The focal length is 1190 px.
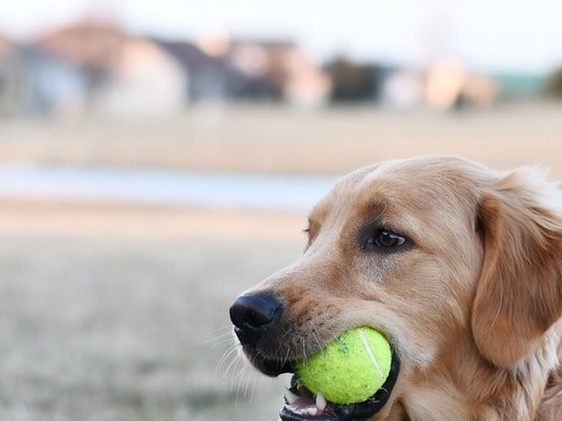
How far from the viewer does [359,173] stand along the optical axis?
3.21 metres

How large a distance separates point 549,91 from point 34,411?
2173 inches

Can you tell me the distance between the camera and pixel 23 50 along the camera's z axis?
81692mm

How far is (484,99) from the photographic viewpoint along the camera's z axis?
195ft

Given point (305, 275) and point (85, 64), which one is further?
point (85, 64)

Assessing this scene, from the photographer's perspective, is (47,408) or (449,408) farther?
(47,408)

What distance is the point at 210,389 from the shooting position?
6036mm

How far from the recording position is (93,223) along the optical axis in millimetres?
17032

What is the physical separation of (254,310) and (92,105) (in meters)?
72.9

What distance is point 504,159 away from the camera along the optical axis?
102 ft

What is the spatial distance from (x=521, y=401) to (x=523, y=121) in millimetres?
41909

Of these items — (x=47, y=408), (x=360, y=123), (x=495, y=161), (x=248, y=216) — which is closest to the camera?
(x=47, y=408)

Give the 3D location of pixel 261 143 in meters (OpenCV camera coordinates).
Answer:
(-0.57, -2.09, 37.75)

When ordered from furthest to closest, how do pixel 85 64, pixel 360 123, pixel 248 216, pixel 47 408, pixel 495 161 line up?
pixel 85 64, pixel 360 123, pixel 495 161, pixel 248 216, pixel 47 408

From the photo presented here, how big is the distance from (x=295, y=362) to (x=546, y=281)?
2.17ft

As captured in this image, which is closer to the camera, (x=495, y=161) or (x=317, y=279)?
(x=317, y=279)

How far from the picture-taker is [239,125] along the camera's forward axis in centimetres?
4669

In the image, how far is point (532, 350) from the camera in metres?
2.80

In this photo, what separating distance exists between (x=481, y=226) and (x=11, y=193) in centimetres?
2133

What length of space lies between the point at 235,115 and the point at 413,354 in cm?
5228

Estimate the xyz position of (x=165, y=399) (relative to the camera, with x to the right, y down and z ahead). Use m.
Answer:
(-0.56, 0.92, 5.82)

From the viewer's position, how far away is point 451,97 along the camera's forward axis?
60481mm

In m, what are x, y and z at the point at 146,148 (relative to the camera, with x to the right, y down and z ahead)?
(-4.00, -1.84, 36.95)
